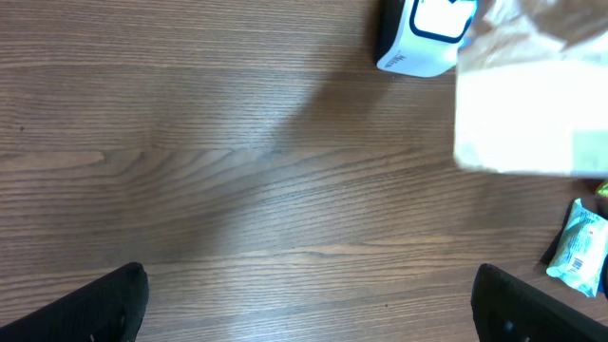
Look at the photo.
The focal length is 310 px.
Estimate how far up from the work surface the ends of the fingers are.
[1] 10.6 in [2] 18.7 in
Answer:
[1]
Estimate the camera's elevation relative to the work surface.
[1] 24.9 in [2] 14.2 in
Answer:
[2]
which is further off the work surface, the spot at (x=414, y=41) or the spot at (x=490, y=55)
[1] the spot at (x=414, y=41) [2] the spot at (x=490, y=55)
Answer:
[2]
